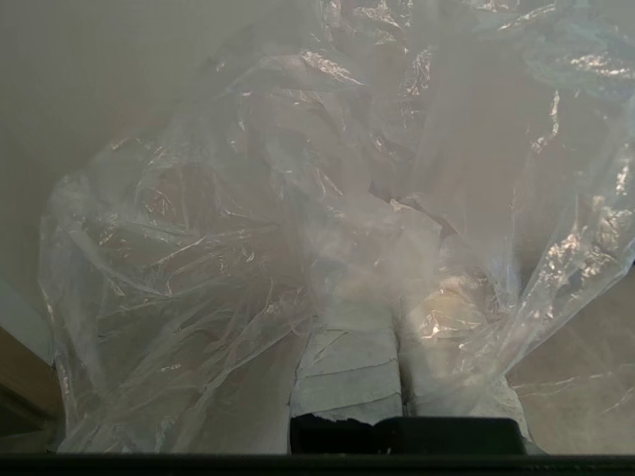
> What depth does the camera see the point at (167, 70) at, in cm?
Roughly 50.3 centimetres from the viewpoint.
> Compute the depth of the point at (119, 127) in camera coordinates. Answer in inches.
Looks like 21.5 inches.
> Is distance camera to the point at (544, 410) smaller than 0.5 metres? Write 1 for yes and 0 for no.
0
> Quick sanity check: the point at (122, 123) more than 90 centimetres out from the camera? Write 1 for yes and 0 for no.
0
